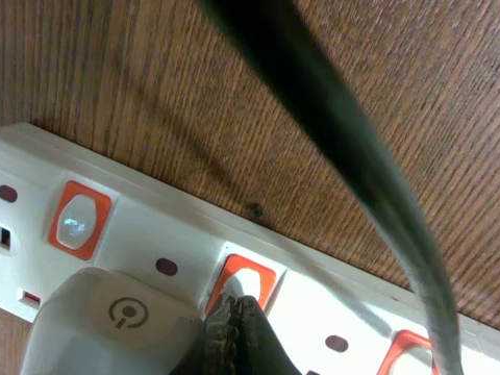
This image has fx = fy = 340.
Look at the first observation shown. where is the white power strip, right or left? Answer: Left.
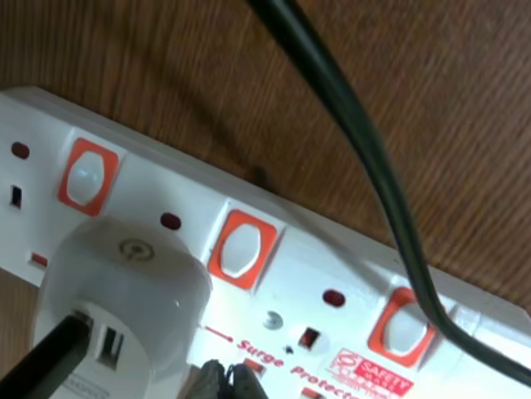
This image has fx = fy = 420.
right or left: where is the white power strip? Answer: Right.
